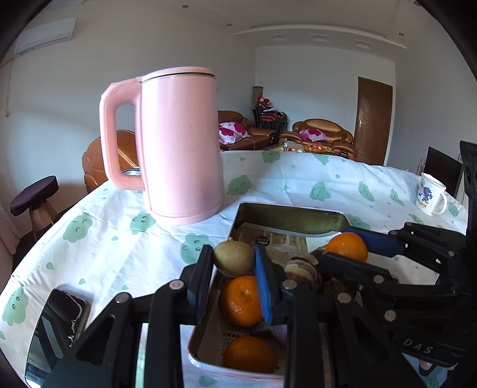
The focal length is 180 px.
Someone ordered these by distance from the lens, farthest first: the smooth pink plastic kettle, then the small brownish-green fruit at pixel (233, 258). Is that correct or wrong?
Correct

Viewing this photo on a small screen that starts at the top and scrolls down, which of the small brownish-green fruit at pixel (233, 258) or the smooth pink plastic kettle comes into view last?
The small brownish-green fruit

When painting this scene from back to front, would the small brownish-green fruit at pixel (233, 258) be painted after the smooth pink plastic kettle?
Yes

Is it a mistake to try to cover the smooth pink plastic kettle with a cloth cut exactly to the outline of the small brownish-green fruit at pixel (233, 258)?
Yes

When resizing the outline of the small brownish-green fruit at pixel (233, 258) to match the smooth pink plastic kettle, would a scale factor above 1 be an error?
No

